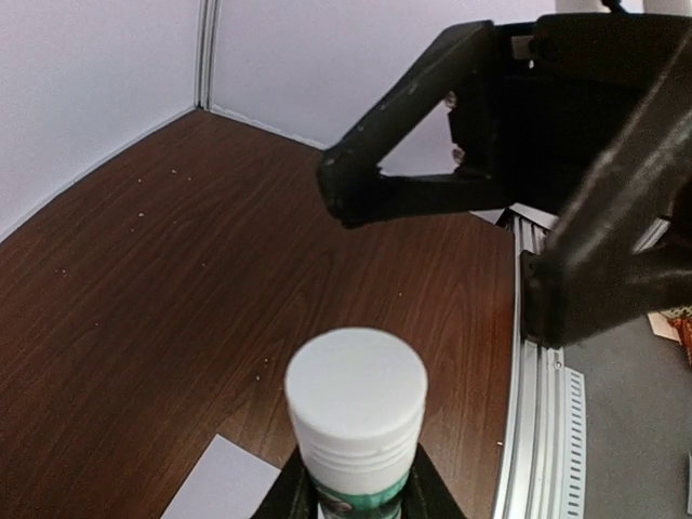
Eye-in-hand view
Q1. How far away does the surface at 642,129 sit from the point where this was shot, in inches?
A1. Approximately 1.5 inches.

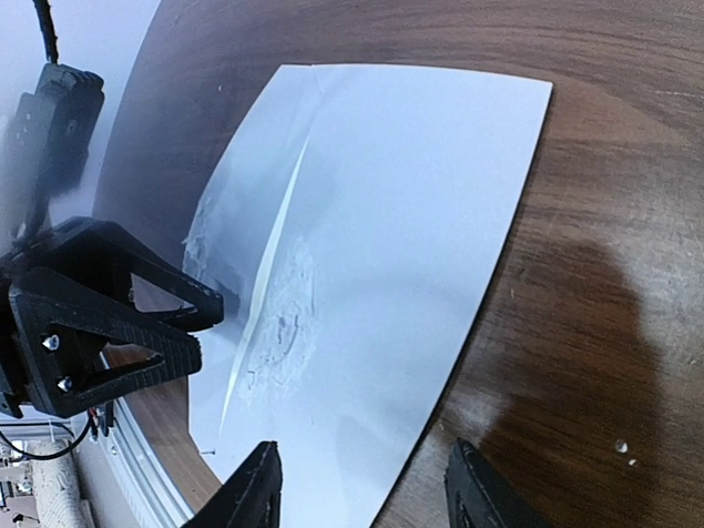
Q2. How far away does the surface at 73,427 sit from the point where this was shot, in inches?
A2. Approximately 20.7 inches.

